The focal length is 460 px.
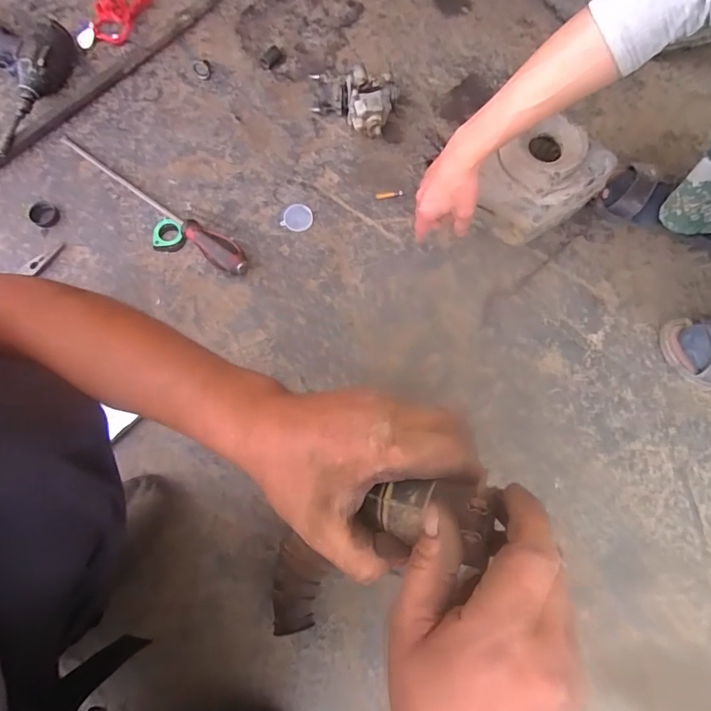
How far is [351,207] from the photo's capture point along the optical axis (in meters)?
0.745

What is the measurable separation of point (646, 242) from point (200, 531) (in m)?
0.813

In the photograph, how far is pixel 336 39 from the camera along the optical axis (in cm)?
82.1

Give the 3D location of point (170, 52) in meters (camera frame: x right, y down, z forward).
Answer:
(-0.320, -0.525, 0.794)

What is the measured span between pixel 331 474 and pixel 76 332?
8.15 inches

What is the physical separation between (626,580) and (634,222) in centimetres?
53.5

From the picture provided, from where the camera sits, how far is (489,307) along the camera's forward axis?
718mm

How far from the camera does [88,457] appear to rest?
0.970 feet

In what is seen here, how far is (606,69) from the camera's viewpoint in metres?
0.448

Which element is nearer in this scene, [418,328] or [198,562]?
[198,562]

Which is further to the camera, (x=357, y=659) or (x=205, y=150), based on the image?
(x=205, y=150)

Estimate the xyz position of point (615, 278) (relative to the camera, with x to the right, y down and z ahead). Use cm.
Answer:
(41.2, -12.3, 72.7)

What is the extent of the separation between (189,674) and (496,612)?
0.558 meters

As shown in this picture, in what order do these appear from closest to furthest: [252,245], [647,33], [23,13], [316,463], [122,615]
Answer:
1. [316,463]
2. [647,33]
3. [122,615]
4. [252,245]
5. [23,13]

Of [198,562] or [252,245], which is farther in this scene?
[252,245]

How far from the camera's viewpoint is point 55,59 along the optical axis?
0.758 m

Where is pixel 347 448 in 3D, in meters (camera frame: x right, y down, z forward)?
(-0.004, 0.052, 0.255)

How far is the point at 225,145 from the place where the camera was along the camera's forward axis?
0.767 m

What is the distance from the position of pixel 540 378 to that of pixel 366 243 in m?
0.341

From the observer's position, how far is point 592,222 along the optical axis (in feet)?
2.426

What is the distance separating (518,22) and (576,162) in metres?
0.425

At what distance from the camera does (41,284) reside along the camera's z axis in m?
0.338

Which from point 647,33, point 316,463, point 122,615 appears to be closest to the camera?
point 316,463
